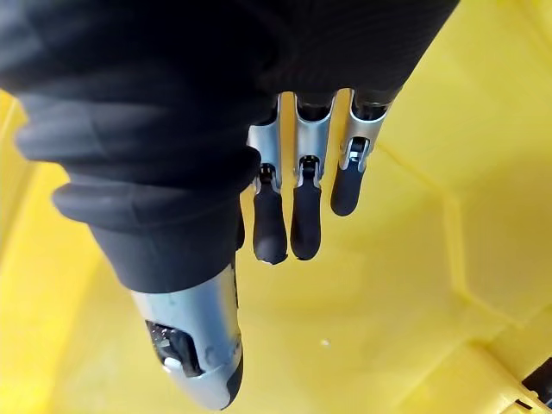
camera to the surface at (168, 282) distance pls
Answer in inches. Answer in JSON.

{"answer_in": 2.5}

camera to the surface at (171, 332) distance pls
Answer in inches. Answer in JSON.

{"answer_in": 2.8}

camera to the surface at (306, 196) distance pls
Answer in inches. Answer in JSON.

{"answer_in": 5.1}

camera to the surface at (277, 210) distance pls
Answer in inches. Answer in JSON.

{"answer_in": 5.1}

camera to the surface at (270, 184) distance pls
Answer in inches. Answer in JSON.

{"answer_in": 4.9}

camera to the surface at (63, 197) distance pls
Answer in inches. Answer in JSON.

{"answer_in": 2.2}

